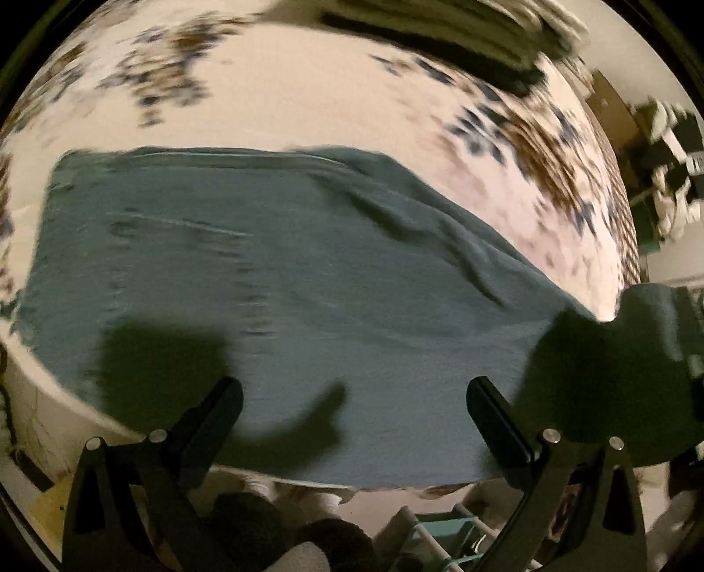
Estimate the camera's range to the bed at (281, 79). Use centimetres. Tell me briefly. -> Maybe 14.0cm.
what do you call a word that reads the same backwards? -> a palindrome
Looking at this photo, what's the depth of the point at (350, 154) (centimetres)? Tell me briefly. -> It's roughly 15.2cm from the lens.
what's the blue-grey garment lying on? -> It's lying on a cream bedspread with a floral print.
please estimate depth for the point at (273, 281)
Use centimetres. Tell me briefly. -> It's roughly 14.8cm from the lens.
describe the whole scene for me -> A blue-grey garment is spread out on a cream floral bedspread, with a stack of folded fabric at the top edge. Two black gripper parts reach in from the bottom, casting shadows on the cloth. Part of the floor and some clutter show around the edges.
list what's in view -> A blue-grey garment, a floral bedspread, a stack of folded fabric, black gripper fingers, someone's feet or legs at the bottom, and some clutter on the floor.
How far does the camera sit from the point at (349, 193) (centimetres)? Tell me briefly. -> Its depth is about 15.4cm.
